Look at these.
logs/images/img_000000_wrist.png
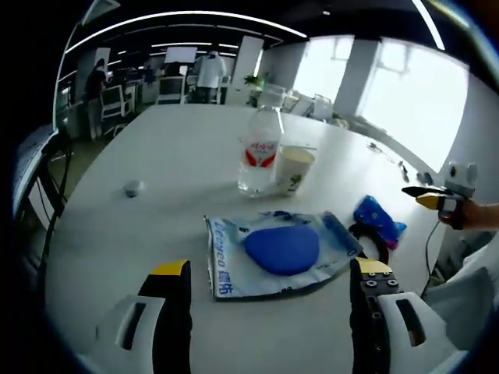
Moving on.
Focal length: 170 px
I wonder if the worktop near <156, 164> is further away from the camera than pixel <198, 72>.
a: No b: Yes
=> a
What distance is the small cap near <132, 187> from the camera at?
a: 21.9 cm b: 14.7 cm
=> a
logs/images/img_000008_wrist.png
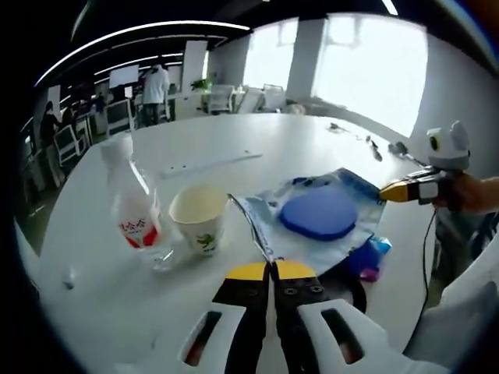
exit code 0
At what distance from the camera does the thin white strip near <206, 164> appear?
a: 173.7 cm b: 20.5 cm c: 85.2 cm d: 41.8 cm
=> d
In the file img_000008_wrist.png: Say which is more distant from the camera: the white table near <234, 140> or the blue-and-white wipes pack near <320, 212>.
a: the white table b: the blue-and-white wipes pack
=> a
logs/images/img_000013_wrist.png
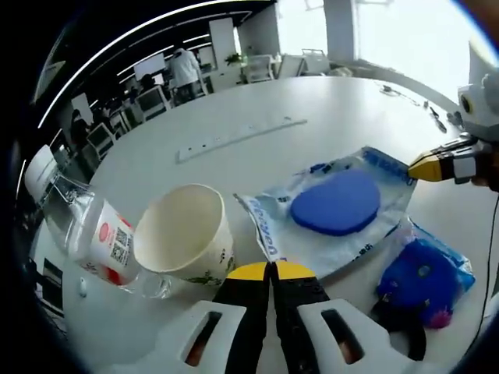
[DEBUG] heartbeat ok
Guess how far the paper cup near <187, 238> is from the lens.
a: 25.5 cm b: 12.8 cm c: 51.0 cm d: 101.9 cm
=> b
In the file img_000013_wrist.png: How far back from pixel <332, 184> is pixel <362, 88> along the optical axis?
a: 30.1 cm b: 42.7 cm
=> b
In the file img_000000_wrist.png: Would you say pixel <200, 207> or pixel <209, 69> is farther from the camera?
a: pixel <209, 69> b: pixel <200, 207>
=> a
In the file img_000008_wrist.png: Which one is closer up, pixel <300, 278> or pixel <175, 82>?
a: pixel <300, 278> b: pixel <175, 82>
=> a
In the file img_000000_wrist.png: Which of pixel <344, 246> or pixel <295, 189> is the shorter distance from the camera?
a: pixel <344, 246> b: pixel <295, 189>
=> a
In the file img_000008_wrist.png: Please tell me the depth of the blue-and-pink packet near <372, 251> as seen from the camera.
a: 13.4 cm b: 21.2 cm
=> b
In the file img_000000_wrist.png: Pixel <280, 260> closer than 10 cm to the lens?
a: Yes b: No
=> b
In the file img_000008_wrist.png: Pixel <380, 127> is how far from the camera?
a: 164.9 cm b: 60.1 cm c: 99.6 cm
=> a
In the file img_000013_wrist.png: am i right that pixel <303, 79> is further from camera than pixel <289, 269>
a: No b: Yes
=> b
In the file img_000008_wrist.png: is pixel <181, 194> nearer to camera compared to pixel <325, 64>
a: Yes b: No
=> a
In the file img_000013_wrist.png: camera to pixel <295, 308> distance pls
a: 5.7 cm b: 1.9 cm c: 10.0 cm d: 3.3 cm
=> a
